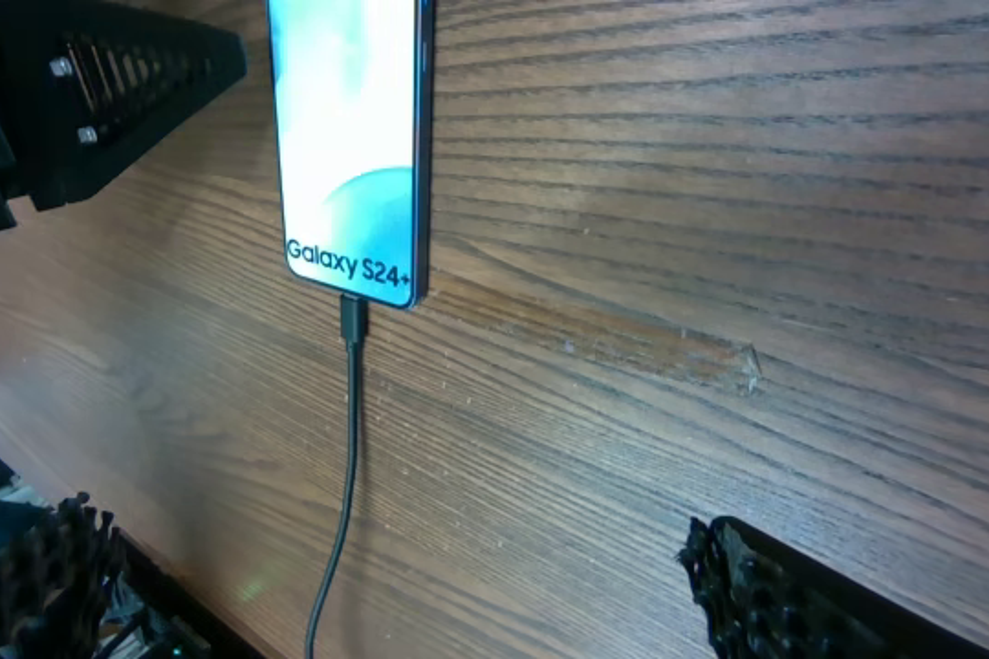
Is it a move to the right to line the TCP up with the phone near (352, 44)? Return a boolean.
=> False
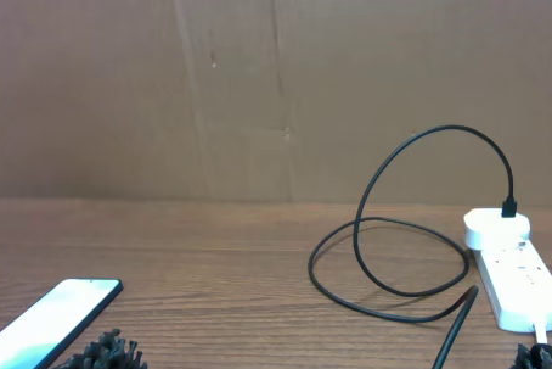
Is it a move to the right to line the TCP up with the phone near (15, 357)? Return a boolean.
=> False
